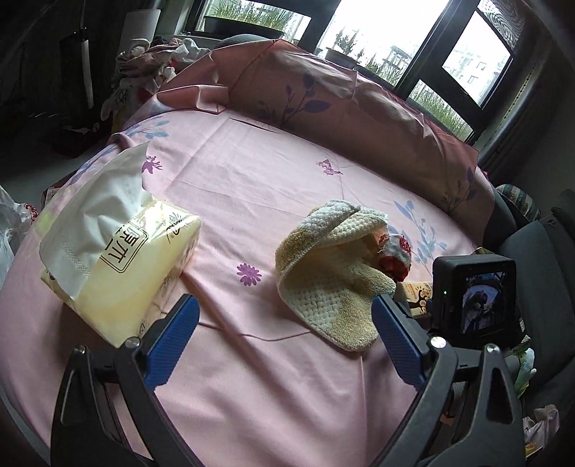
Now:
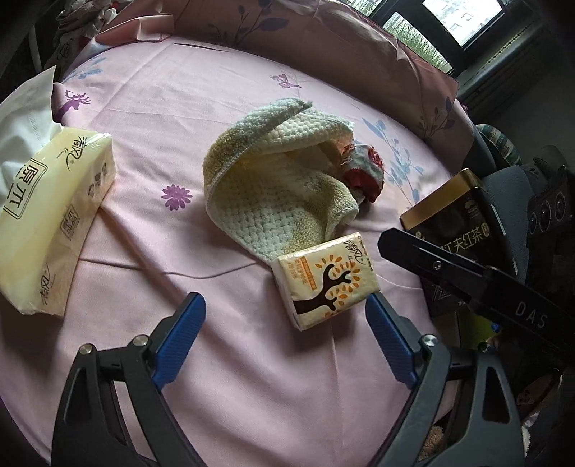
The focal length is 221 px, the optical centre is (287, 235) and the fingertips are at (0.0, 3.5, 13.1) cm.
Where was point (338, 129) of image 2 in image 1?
[377, 224]
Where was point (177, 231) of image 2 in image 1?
[250, 302]
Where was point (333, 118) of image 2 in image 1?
[373, 214]
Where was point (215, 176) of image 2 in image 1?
[288, 264]
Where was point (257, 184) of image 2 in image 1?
[313, 270]
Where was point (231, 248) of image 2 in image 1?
[292, 319]
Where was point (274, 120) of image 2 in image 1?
[332, 223]
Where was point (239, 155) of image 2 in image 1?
[308, 250]
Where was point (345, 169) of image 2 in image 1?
[380, 256]
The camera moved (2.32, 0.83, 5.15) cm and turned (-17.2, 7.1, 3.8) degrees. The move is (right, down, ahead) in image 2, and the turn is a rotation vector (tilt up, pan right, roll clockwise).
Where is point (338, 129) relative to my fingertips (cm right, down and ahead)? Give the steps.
Match in image 1: (377, 224)
Lens distortion: too large to triangulate
Depth by eye ≈ 18.0 cm
Right of the camera ≈ 4.6 cm
Down from the camera ≈ -9.6 cm
From the fingertips = (right, down, depth) − fingertips = (4.6, -9.6, 18.0) − (0.0, 3.5, 13.1) = (4.6, -13.1, 4.9) cm
Is that point where the fingertips would close? no
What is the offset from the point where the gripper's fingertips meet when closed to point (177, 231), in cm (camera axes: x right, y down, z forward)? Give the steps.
Match in image 1: (250, 302)
Lens distortion: too large to triangulate
Depth by eye ≈ 14.3 cm
Right of the camera ≈ -7.8 cm
Down from the camera ≈ -0.3 cm
From the fingertips = (right, down, depth) − fingertips = (-7.8, -0.3, 14.3) − (0.0, 3.5, 13.1) = (-7.8, -3.8, 1.2) cm
Is that point where the fingertips would close? no
